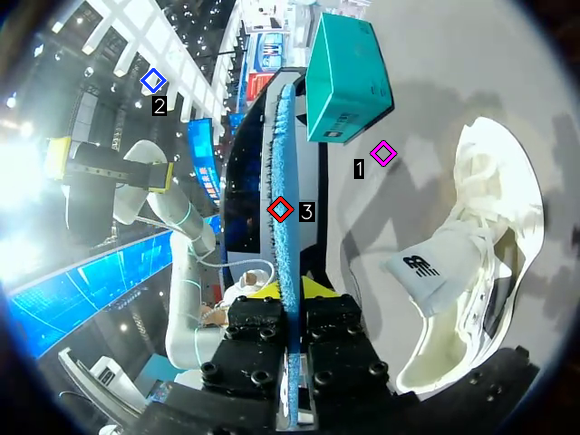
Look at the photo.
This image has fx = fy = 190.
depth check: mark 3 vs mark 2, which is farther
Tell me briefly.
Looks like mark 2.
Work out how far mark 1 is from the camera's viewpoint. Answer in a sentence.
I'd say 1.3 feet.
